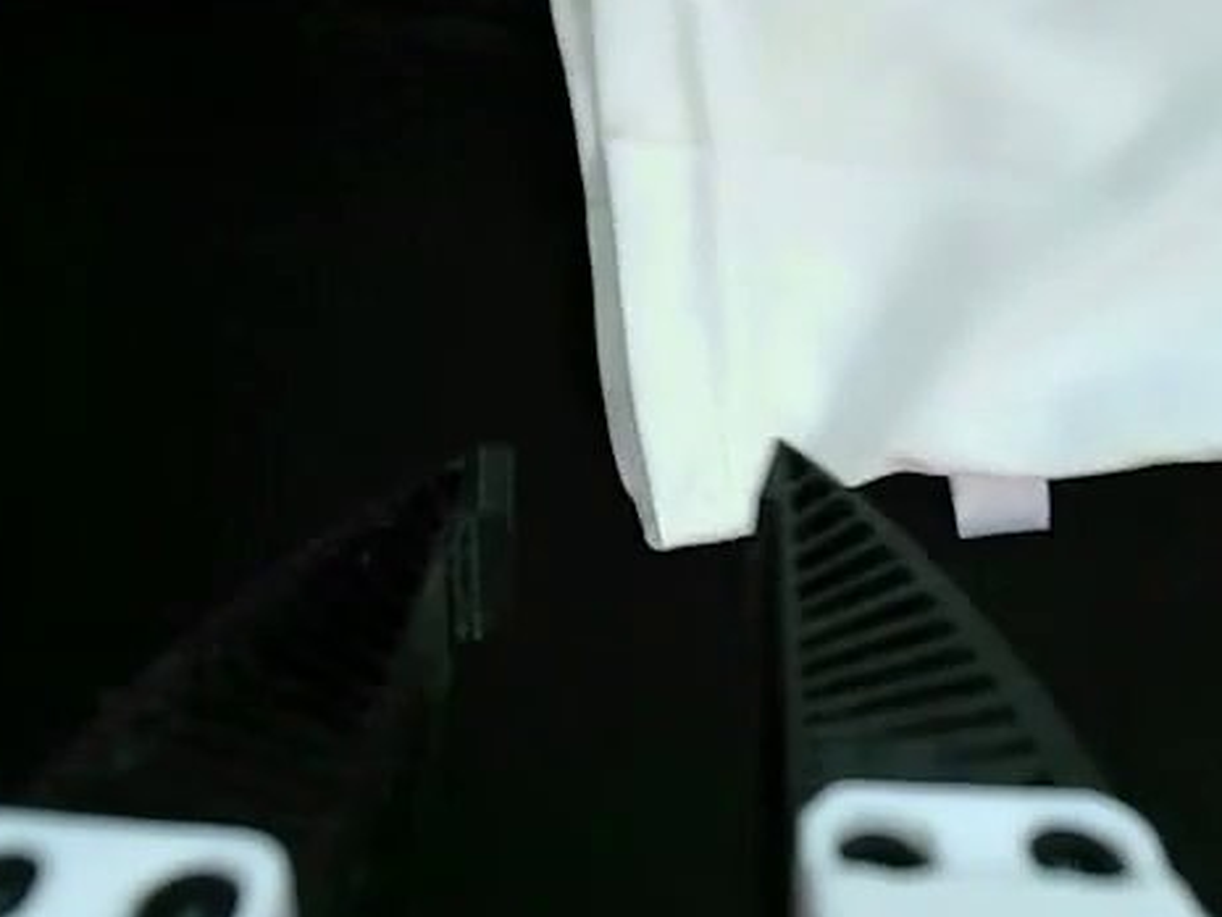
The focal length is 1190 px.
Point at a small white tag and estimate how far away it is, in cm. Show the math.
Position in the image: (1002, 508)
Endpoints: (955, 505), (1049, 505)
Span in the image = 1049 − 955 = 94 px
True span ≈ 1.5 cm
Depth = focal length × true span ÷ span in the image = 1190 × 1.5 ÷ 94 = 19.0 cm
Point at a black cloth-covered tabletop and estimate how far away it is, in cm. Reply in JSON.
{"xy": [190, 258], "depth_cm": 19.1}
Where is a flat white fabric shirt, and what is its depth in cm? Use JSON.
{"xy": [1028, 72], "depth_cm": 18.9}
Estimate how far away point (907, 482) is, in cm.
19.6
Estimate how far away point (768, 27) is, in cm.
18.9
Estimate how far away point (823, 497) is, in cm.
12.1
